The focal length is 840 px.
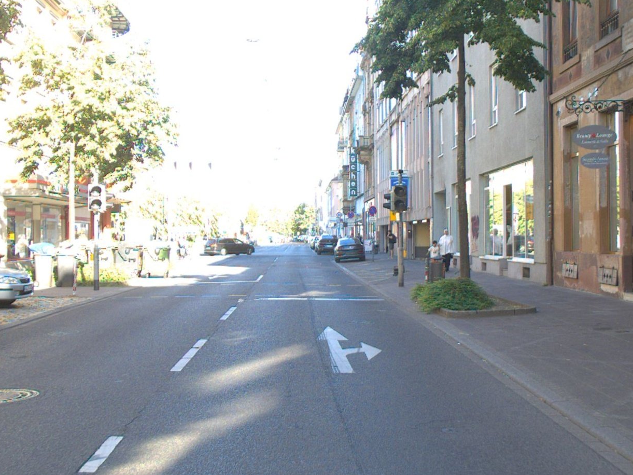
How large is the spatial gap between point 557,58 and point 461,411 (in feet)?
51.3

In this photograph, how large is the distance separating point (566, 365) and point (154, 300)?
1308 centimetres

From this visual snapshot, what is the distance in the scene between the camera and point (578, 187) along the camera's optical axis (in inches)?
810

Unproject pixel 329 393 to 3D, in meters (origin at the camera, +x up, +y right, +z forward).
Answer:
(-1.46, 0.13, 8.22)

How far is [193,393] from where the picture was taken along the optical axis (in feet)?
26.6

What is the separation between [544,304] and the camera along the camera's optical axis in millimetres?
16665

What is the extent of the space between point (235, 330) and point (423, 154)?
30118mm

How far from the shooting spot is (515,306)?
16.2m

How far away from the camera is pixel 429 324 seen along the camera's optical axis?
14628 mm

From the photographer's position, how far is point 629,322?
1301 cm

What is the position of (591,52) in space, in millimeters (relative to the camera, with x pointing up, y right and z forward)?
(3953, 6152, 18673)

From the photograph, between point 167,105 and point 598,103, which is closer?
point 598,103

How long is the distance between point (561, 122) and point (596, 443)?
15.5m

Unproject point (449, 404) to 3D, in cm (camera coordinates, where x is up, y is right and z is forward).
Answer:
(-147, 123, 773)

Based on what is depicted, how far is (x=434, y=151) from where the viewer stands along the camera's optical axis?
38.8 m

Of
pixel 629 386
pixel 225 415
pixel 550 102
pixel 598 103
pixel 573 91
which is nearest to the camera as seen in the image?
pixel 225 415

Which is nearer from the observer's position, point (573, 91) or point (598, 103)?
point (598, 103)

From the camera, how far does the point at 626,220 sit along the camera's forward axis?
55.1ft

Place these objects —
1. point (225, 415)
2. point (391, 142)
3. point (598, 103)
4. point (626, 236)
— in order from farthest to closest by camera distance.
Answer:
point (391, 142) > point (598, 103) > point (626, 236) > point (225, 415)

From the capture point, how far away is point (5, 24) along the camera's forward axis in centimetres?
1469

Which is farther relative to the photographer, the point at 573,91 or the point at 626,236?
the point at 573,91

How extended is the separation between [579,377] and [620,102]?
9.65 m

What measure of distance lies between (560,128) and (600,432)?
15240 millimetres
